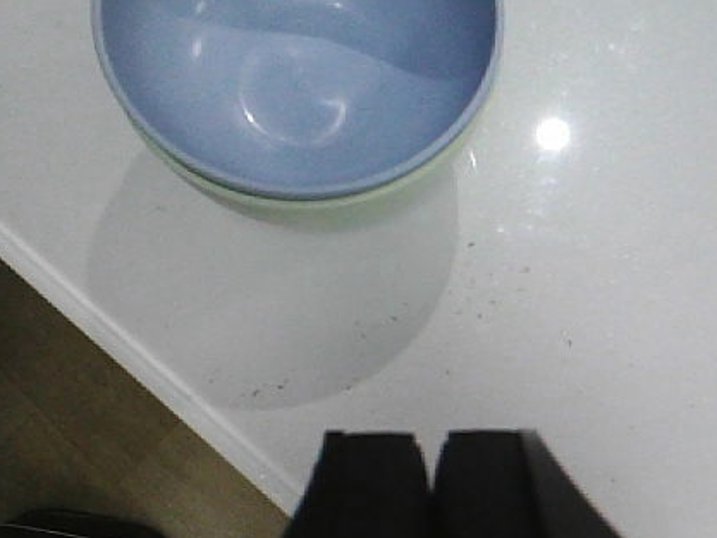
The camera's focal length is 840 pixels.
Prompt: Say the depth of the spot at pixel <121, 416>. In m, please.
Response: It's roughly 1.029 metres from the lens.

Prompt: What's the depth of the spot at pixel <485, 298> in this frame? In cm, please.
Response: Estimated at 32.1 centimetres.

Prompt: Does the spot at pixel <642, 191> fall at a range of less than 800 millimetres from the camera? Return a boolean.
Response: True

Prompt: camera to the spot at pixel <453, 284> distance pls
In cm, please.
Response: 32.4 centimetres, roughly.

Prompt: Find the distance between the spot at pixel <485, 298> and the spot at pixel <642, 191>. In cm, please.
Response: I'd say 8.0 centimetres.

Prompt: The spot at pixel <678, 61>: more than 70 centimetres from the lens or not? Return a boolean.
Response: False

